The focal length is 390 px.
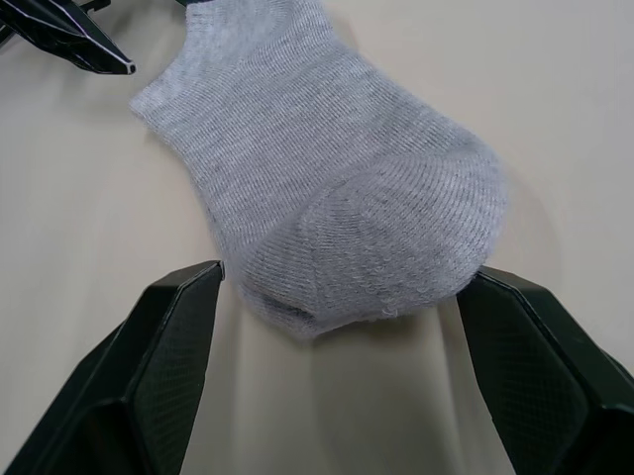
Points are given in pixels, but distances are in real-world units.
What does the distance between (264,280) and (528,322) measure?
5.7 cm

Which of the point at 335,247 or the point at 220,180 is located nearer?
the point at 335,247

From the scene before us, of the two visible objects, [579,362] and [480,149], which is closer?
[579,362]

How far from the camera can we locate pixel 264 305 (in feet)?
0.369

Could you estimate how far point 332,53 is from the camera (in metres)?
0.154

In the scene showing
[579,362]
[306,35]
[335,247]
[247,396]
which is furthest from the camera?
[306,35]

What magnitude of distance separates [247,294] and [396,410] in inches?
2.10

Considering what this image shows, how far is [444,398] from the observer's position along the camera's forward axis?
98 millimetres

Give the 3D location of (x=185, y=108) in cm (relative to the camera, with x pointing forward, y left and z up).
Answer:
(16.8, 5.7, 5.5)

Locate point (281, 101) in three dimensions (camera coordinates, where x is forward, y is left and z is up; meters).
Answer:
(0.151, 0.013, 0.051)

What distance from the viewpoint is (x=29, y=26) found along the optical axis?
16.2 centimetres

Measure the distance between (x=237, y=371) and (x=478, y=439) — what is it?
70 mm

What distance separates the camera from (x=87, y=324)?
14.9 cm

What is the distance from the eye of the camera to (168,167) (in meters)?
0.173

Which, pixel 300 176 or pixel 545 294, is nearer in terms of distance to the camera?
pixel 545 294

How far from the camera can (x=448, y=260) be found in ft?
0.249

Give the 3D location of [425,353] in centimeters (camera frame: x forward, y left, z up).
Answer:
(10.4, -2.9, -3.2)

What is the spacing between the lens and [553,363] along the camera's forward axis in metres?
0.061

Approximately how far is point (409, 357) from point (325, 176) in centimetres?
6.0

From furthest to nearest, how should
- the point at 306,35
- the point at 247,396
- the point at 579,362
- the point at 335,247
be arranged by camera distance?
the point at 306,35
the point at 247,396
the point at 335,247
the point at 579,362

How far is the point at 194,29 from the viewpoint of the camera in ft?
0.600

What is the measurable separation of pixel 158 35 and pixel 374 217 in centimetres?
22.6

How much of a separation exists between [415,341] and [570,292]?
4.1 centimetres
